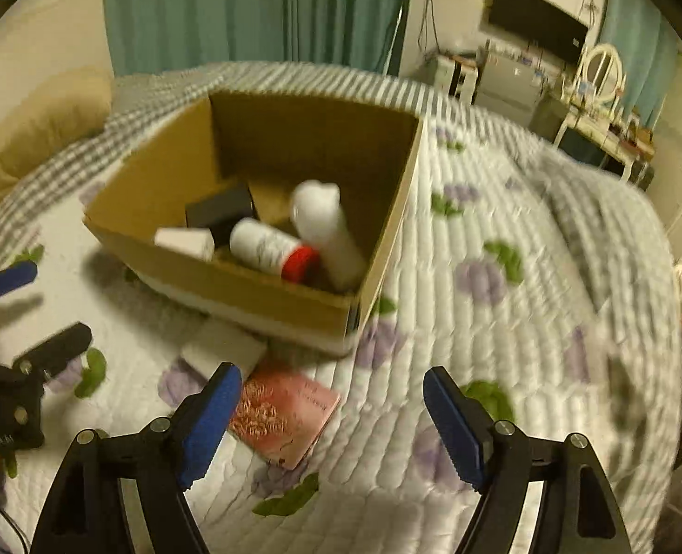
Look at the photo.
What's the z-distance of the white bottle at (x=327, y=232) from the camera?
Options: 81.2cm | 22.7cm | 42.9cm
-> 22.7cm
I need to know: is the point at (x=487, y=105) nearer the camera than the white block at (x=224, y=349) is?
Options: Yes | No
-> No
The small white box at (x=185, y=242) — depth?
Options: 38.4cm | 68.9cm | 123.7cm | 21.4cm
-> 21.4cm
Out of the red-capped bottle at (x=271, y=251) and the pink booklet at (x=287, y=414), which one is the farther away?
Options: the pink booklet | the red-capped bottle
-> the red-capped bottle
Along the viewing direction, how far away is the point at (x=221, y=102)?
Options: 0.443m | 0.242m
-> 0.242m
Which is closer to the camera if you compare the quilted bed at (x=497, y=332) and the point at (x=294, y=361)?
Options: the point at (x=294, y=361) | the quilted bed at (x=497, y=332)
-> the quilted bed at (x=497, y=332)
